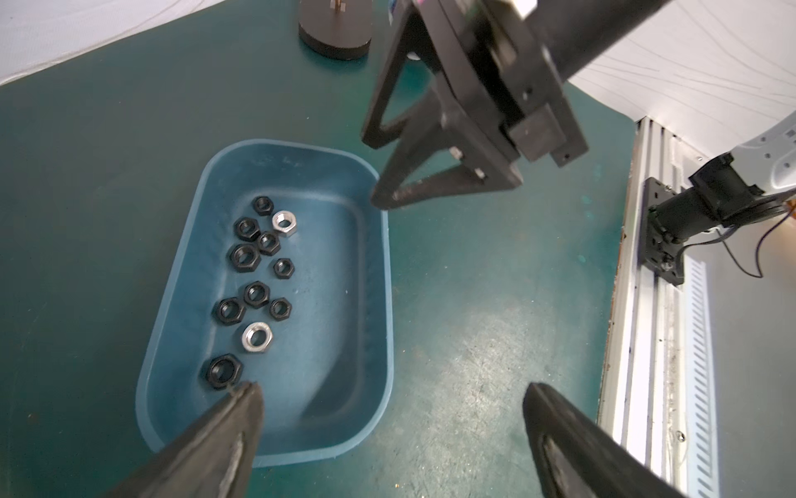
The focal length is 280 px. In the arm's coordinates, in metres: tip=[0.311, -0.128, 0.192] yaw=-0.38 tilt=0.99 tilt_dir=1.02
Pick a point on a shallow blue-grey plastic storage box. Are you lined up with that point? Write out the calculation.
Shallow blue-grey plastic storage box: pixel (321, 372)
Going straight down, the gripper lands at: (345, 402)
Error right in the picture: about -0.022 m
Error up in the picture: about 0.022 m
Picture right, in the arm's axes = (cos(yaw), sin(yaw)) = (cos(-0.38), sin(-0.38)) = (0.929, -0.371)
Picture up, in the arm's axes = (-sin(yaw), cos(yaw)) = (0.371, 0.929)
Move = error right * picture right + error up * picture up = -0.022 * (0.929, -0.371) + 0.022 * (0.371, 0.929) = (-0.012, 0.029) m
Target = tip + move = (0.311, -0.128) + (-0.012, 0.029) = (0.299, -0.099) m
Length of the move = sqrt((-0.012)^2 + 0.029^2) = 0.031 m
Lined up (within 0.02 m)? 0.031 >= 0.02, so no
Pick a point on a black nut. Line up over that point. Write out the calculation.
Black nut: pixel (225, 367)
Going straight down, the gripper lands at: (345, 402)
Error right in the picture: about -0.101 m
Error up in the picture: about 0.024 m
Picture right, in the arm's axes = (cos(yaw), sin(yaw)) = (cos(-0.38), sin(-0.38)) = (0.929, -0.371)
Picture up, in the arm's axes = (-sin(yaw), cos(yaw)) = (0.371, 0.929)
Move = error right * picture right + error up * picture up = -0.101 * (0.929, -0.371) + 0.024 * (0.371, 0.929) = (-0.085, 0.060) m
Target = tip + move = (0.311, -0.128) + (-0.085, 0.060) = (0.226, -0.068) m
Length of the move = sqrt((-0.085)^2 + 0.060^2) = 0.104 m
Lined up already (within 0.02 m)? 0.104 >= 0.02, so no
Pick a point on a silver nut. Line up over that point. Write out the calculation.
Silver nut: pixel (283, 220)
Going straight down, the gripper lands at: (345, 402)
Error right in the picture: about -0.079 m
Error up in the picture: about 0.162 m
Picture right, in the arm's axes = (cos(yaw), sin(yaw)) = (cos(-0.38), sin(-0.38)) = (0.929, -0.371)
Picture up, in the arm's axes = (-sin(yaw), cos(yaw)) = (0.371, 0.929)
Move = error right * picture right + error up * picture up = -0.079 * (0.929, -0.371) + 0.162 * (0.371, 0.929) = (-0.013, 0.180) m
Target = tip + move = (0.311, -0.128) + (-0.013, 0.180) = (0.298, 0.052) m
Length of the move = sqrt((-0.013)^2 + 0.180^2) = 0.180 m
Lined up already (within 0.02 m)? 0.180 >= 0.02, so no
